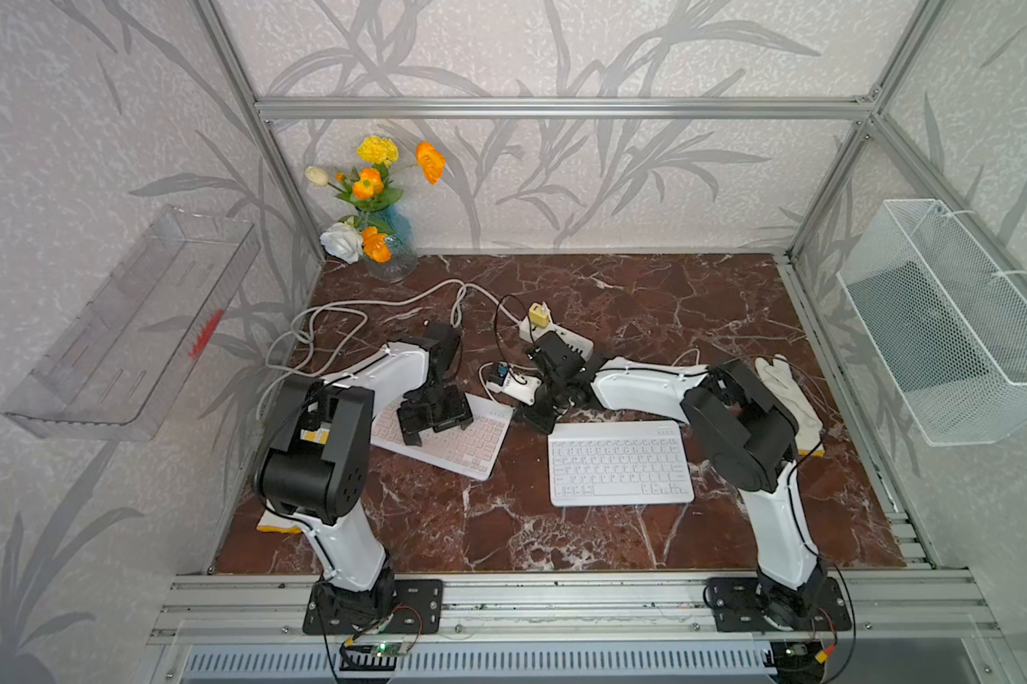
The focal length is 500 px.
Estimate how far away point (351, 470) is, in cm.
49.4
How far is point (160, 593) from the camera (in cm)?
75.6
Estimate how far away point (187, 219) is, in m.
0.778
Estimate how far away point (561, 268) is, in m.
1.212
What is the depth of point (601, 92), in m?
0.968
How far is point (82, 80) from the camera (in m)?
0.624
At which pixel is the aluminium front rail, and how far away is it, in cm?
(890, 607), 76.5 cm
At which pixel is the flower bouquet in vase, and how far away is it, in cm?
(376, 233), 90.4 cm
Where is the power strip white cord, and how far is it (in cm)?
(445, 281), 116.3 cm
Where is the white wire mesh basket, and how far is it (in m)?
(983, 383), 0.614 m
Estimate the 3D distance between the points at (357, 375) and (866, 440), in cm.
95.0
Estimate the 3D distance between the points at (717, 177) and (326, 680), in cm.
114.9
